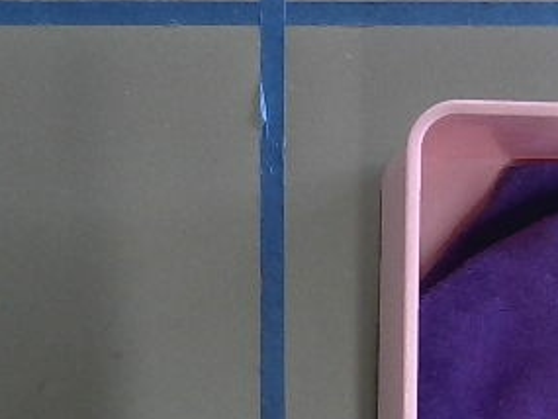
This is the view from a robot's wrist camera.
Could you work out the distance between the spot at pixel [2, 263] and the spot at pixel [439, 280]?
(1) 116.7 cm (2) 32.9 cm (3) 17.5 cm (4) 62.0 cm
(3)
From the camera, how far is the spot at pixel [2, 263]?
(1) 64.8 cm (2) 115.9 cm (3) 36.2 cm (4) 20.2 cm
(3)
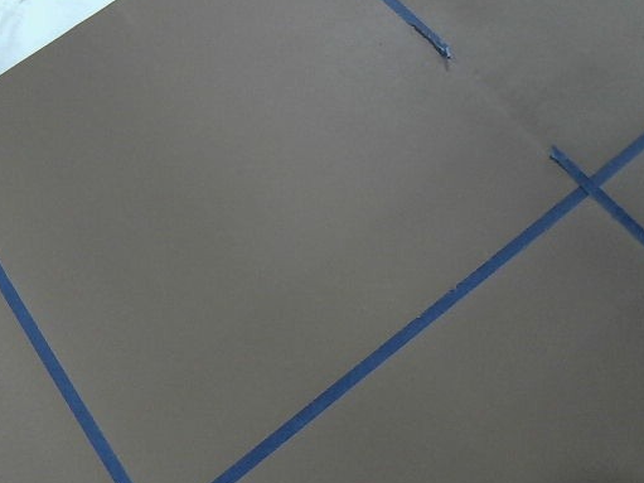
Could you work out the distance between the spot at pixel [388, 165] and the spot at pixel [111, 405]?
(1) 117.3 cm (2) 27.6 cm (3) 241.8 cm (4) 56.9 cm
(2)
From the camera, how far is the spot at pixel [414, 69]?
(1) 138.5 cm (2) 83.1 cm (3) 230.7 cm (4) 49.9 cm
(4)
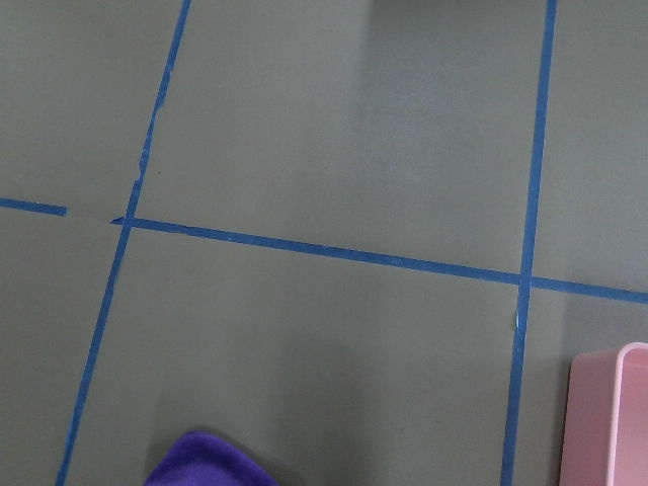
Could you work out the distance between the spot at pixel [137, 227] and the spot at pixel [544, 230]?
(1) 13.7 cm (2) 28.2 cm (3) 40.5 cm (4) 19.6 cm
(3)
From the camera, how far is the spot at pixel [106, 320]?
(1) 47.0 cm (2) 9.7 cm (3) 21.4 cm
(1)
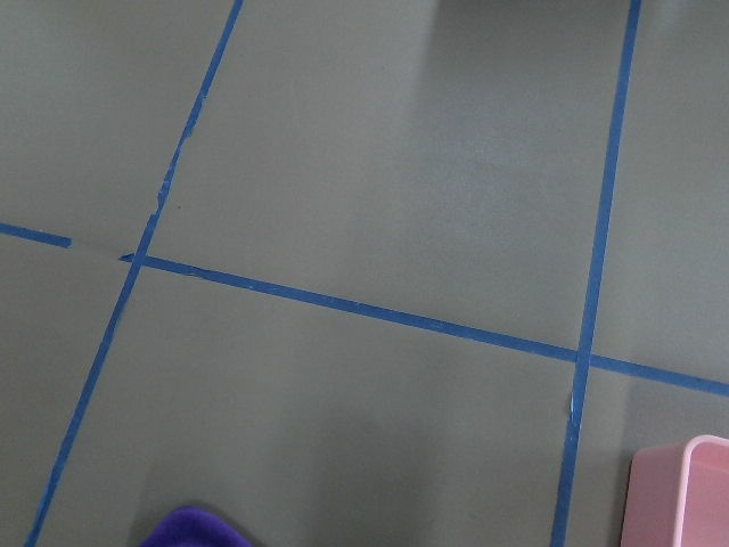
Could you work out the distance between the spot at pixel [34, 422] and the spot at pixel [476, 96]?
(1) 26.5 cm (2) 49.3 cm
(2)
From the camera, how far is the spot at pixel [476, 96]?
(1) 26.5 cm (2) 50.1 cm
(2)
